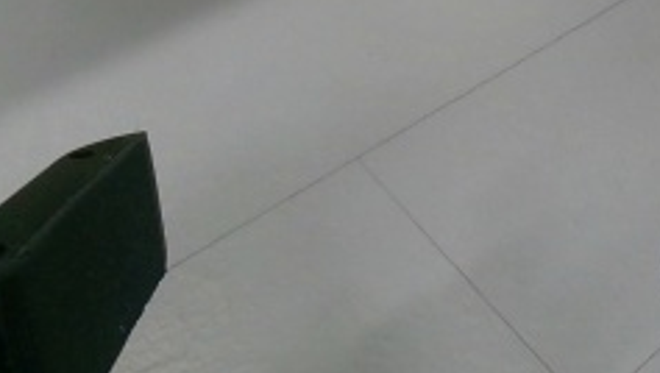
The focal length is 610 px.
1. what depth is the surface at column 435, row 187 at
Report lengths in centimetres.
17.3 cm.
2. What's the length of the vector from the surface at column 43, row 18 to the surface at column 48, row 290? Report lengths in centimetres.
18.0 cm.
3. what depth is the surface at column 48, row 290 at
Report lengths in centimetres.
7.3 cm.
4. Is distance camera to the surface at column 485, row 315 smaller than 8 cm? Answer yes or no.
No.
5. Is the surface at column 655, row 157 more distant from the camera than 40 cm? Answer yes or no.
No.
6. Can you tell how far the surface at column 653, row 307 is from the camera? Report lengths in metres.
0.148 m.
